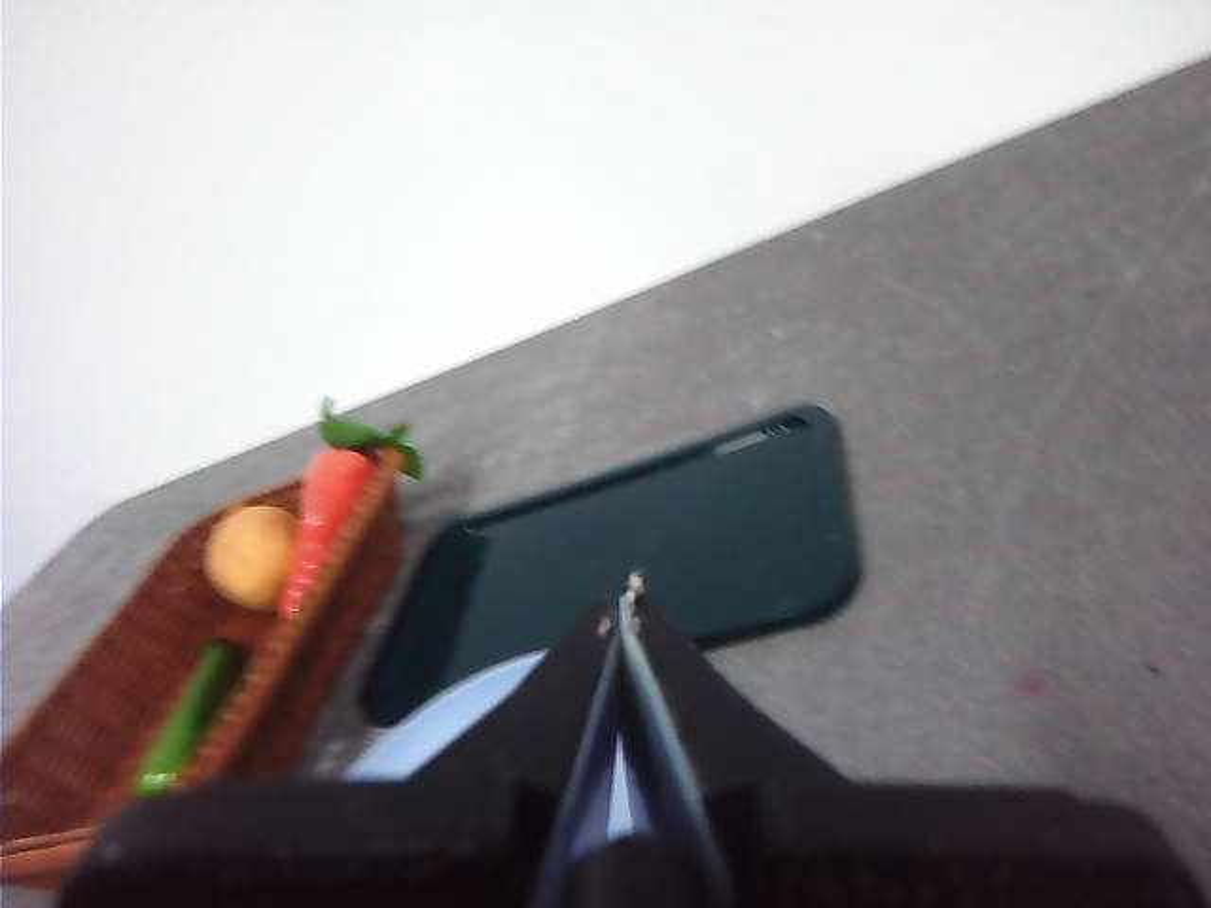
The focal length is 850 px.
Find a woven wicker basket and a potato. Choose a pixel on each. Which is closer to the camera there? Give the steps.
Woven wicker basket: at (69, 765), depth ≈ 47.8 cm
Potato: at (250, 543), depth ≈ 52.8 cm
Compare the depths: 47.8 < 52.8
Closer: woven wicker basket
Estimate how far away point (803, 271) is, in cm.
65.1
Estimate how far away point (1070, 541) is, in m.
0.33
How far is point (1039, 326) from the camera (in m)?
0.46
